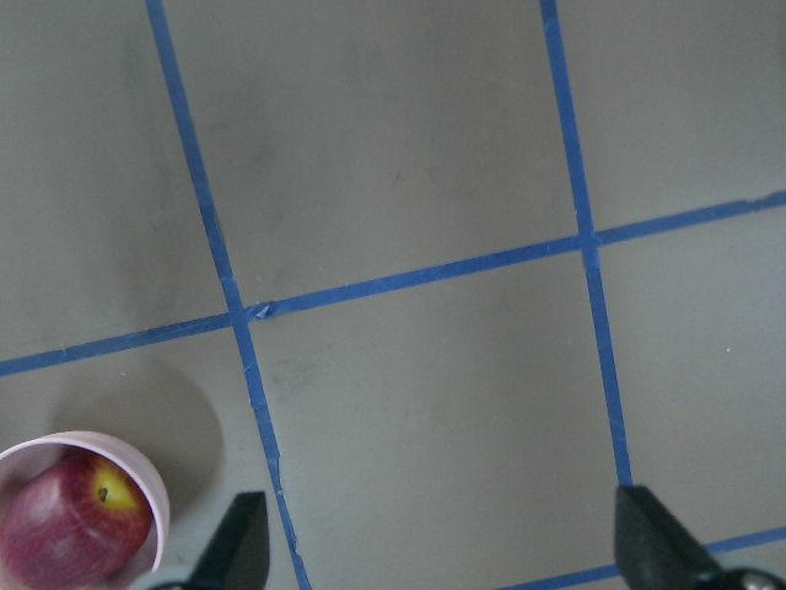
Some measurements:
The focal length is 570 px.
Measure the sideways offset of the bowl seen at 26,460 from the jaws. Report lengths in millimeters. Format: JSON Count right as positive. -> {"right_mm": -245}
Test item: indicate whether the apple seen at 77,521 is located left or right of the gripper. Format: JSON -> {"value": "left"}
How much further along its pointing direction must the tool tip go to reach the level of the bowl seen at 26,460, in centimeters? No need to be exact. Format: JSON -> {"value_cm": 19}
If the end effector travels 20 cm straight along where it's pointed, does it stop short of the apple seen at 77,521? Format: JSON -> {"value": false}
